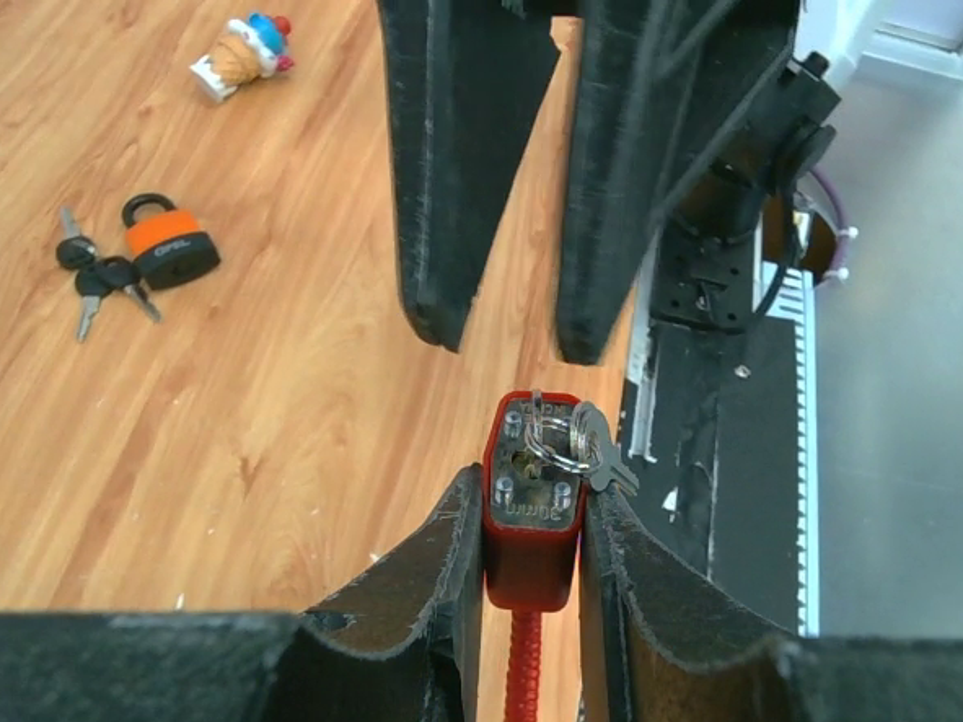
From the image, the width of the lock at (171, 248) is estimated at 43 mm.
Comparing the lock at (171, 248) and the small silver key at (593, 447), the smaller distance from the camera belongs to the small silver key.
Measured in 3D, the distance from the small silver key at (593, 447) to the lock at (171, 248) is 385 mm.
